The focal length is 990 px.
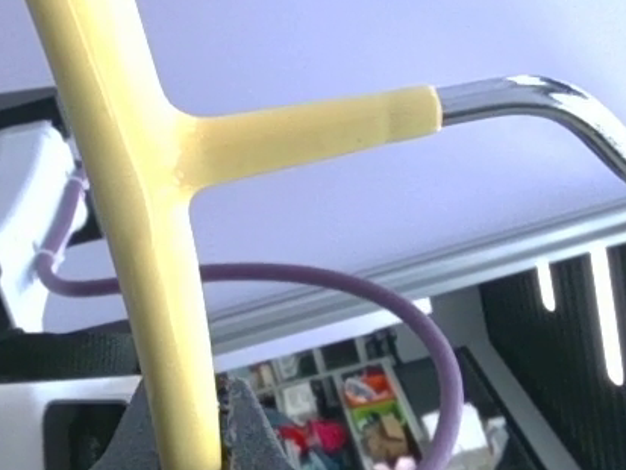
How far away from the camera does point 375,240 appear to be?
0.90 m

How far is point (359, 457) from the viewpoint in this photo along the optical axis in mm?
5518

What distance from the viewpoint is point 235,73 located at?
2.723ft

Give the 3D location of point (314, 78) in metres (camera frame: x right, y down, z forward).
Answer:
(-0.002, -0.132, 0.841)

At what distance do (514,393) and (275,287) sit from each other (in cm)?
480.7

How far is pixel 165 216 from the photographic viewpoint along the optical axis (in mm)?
93

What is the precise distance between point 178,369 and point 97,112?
0.090 ft

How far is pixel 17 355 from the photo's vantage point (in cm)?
31.7

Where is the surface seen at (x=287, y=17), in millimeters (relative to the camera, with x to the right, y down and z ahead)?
(-24, -179, 820)

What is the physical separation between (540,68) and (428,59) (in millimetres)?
98

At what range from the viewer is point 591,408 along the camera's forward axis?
499.7 centimetres

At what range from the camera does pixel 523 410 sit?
17.605ft

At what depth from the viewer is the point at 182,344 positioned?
0.318 ft

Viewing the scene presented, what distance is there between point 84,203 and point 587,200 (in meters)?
0.53

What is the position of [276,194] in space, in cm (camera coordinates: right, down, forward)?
(-3.5, -3.5, 87.0)

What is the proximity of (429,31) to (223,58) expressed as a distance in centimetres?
17.3

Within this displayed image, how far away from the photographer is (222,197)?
864 millimetres

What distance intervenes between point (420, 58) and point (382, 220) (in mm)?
145
